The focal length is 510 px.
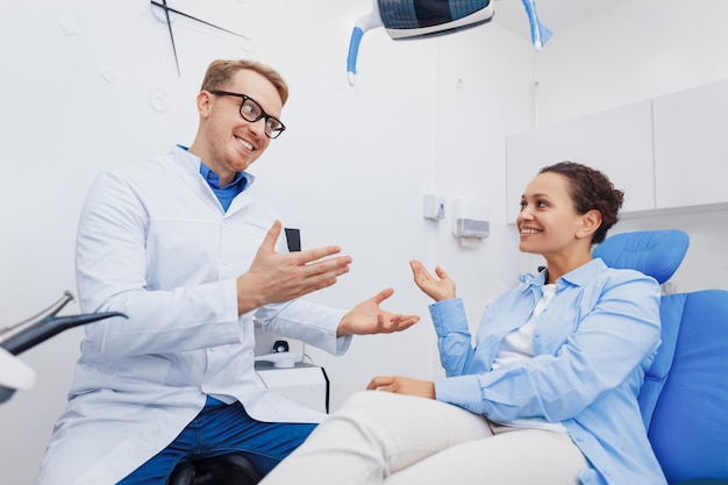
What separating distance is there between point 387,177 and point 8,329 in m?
2.28

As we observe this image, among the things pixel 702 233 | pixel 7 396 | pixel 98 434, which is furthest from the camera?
pixel 702 233

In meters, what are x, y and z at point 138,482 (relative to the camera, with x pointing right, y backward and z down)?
(-0.45, -1.01, 0.47)

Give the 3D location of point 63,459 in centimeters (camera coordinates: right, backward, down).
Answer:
(-57, -97, 41)

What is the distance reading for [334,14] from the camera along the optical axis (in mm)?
2496

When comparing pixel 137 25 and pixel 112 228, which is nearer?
pixel 112 228

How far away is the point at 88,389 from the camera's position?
44.4 inches

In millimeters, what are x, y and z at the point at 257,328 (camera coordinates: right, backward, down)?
(-444, -2131, 359)

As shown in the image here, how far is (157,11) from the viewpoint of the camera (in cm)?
197

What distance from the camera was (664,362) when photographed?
48.3 inches

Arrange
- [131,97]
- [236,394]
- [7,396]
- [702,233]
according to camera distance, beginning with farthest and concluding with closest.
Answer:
[702,233], [131,97], [236,394], [7,396]

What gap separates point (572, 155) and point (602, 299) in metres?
1.91

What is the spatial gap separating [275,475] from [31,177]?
56.5 inches

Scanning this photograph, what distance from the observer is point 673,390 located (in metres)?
1.19

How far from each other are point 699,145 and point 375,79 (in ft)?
5.21

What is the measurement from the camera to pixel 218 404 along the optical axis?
1.21 meters

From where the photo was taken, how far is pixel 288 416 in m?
1.26

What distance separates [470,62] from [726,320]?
2314 mm

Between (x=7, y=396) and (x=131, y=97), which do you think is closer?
(x=7, y=396)

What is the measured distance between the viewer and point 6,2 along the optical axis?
167 centimetres

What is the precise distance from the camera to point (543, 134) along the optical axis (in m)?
3.02

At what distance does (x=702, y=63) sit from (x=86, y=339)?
123 inches

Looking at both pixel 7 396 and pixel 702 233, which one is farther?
pixel 702 233
